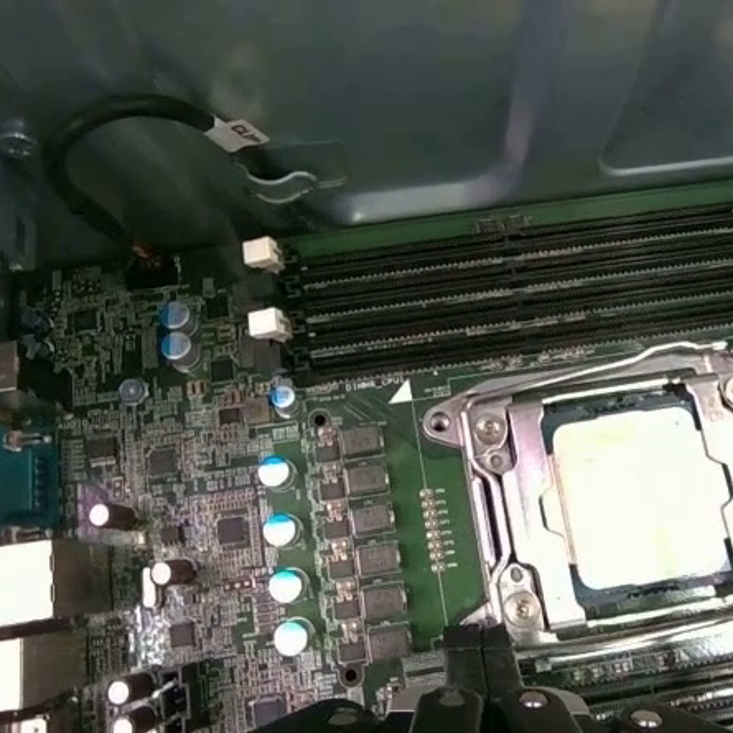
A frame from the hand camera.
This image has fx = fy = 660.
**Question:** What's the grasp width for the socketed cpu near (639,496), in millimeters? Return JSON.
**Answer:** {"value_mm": 44}

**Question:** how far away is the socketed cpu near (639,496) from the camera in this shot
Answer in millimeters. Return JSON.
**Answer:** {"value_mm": 167}

